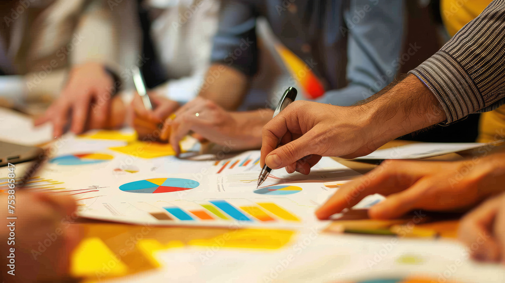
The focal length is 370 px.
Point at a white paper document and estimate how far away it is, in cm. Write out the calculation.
Position in the image: (422, 150)
Endpoints: (355, 158), (495, 142)
Size in pixels = √((495 − 355)² + (158 − 142)²) = 141 px
Physical size ≈ 22.9 cm
Distance = focal length × physical size / size in pixels = 370 × 22.9 / 141 = 60.1 cm
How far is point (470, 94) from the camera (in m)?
0.500
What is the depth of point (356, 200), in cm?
41.7
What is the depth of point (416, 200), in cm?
38.8
